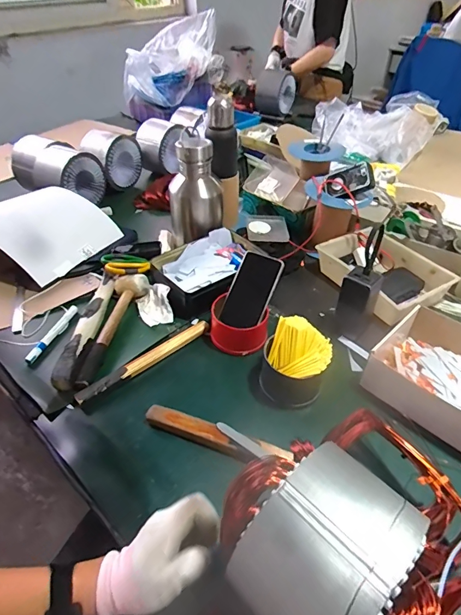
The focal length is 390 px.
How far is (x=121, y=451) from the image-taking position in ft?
1.87

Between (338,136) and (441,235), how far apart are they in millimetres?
685

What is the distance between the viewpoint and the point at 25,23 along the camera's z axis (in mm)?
1698

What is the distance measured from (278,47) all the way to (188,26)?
22.17 inches

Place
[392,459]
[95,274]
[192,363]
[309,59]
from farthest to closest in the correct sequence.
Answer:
[309,59] → [95,274] → [192,363] → [392,459]

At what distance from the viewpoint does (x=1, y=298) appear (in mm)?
826

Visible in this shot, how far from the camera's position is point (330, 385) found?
65.1cm

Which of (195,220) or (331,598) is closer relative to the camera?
(331,598)

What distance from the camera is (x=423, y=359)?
67.9 cm

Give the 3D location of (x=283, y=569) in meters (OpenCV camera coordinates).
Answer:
(0.040, 0.201, 0.301)

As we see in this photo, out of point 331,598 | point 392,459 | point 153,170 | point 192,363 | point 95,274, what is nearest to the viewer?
point 331,598

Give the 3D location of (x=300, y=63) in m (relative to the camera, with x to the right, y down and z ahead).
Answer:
(0.310, -1.087, 1.750)

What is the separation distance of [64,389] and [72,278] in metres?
0.32

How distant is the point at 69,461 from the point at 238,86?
2.09 m

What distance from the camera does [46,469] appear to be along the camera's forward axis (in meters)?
1.39

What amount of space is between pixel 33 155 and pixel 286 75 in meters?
1.02

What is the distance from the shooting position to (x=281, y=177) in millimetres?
1048

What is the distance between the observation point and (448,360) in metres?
0.67

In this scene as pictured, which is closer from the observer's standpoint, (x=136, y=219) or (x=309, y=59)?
(x=136, y=219)

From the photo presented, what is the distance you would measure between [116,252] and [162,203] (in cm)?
32.3

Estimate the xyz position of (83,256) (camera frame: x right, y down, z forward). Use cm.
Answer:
(-33.7, -11.6, 90.1)

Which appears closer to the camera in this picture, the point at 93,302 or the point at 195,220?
the point at 93,302

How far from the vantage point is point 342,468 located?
34.3 centimetres
